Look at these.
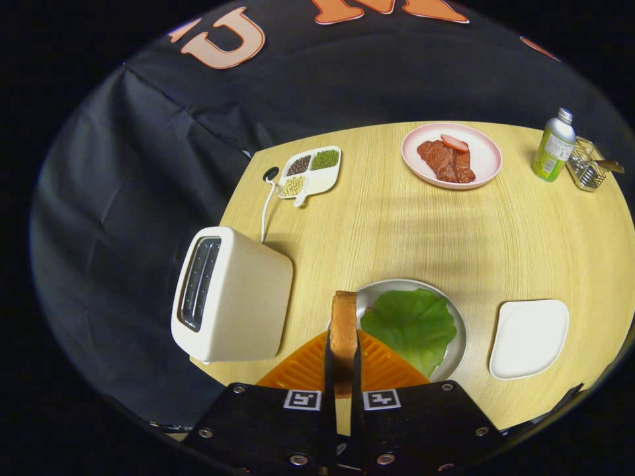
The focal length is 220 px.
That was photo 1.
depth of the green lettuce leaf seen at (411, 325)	25.0 cm
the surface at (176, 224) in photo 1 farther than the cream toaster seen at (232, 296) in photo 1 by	56.5 cm
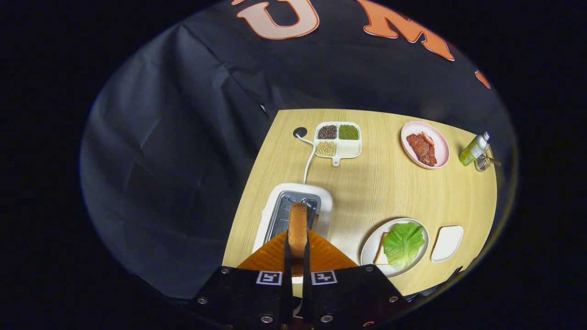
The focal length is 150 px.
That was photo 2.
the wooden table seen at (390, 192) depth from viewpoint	37.8 cm
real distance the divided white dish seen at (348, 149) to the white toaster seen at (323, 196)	27.4 cm
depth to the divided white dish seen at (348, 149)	46.6 cm
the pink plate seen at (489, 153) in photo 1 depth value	31.4 cm
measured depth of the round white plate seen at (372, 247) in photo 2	30.8 cm
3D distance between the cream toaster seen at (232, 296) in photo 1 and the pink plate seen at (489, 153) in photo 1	55.3 cm
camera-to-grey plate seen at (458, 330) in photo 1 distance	22.0 cm
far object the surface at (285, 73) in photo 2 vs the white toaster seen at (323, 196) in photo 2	the surface at (285, 73) in photo 2
